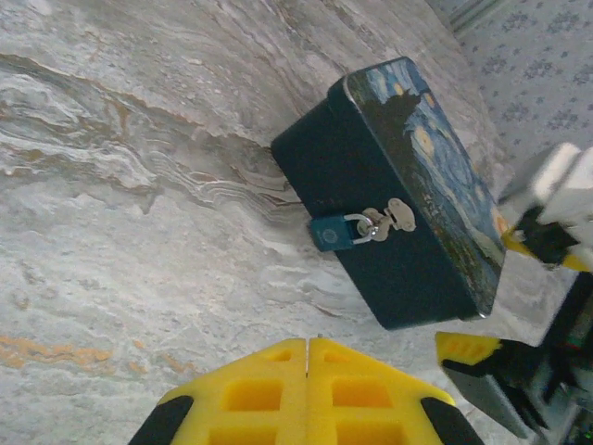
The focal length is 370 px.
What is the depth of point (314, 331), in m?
0.226
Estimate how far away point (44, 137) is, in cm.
16.0
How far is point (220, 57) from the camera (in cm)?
25.6
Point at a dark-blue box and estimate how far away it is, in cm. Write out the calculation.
Pixel: (380, 143)
Endpoints: (330, 88), (471, 318)
Size in pixels = √((471 - 330)² + (318 - 88)²) = 270 px
True size ≈ 16.3 cm
Depth = focal length × true size / size in pixels = 370 × 16.3 / 270 = 22.3 cm
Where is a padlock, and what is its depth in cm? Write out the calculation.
Pixel: (332, 232)
Endpoints: (313, 236), (377, 227)
Size in pixels = √((377 - 313)² + (236 - 227)²) = 65 px
True size ≈ 4.5 cm
Depth = focal length × true size / size in pixels = 370 × 4.5 / 65 = 25.6 cm
